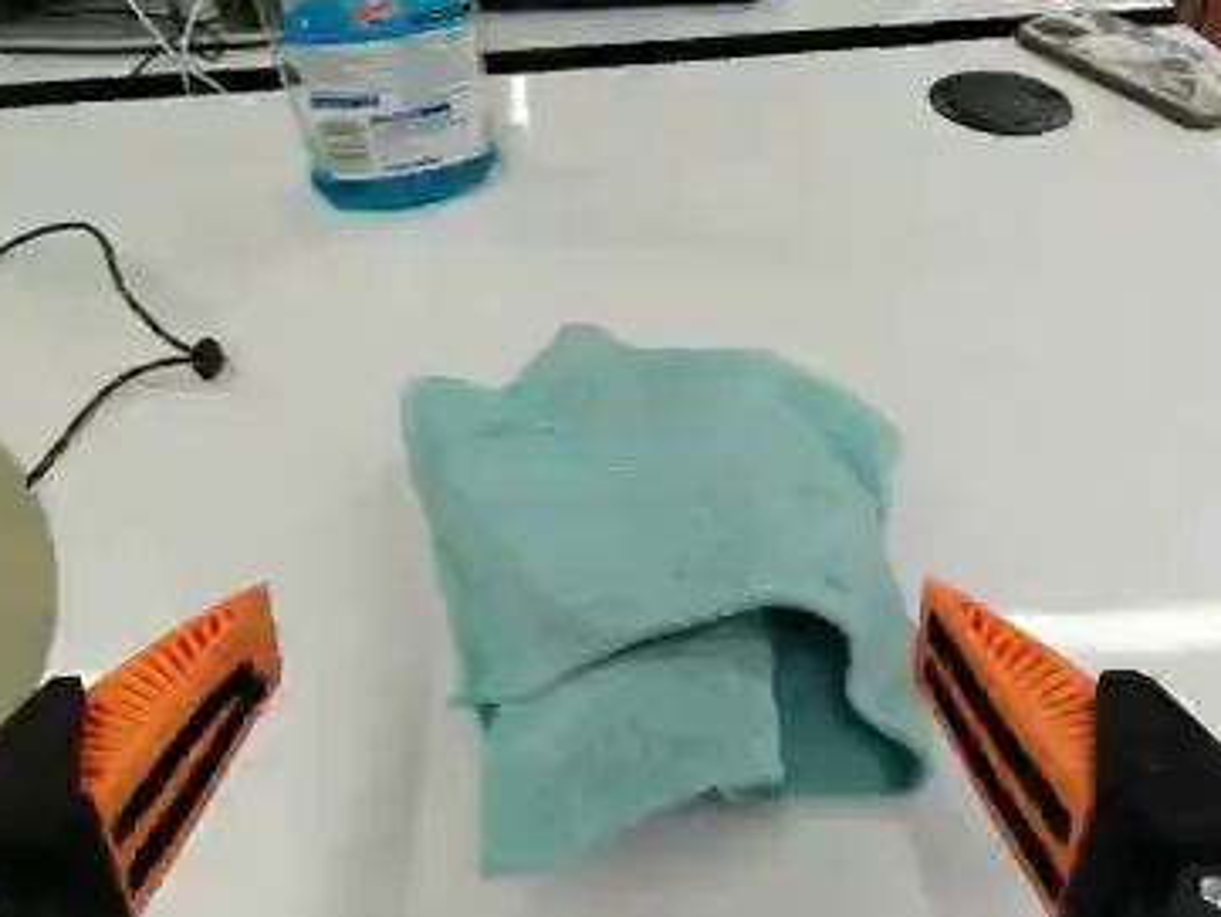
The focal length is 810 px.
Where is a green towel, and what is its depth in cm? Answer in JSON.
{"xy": [674, 532], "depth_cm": 22.1}
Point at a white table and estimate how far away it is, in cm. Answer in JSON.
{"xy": [1094, 336], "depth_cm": 37.9}
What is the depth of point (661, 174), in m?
0.490
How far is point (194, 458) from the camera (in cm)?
33.4
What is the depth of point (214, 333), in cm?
39.3
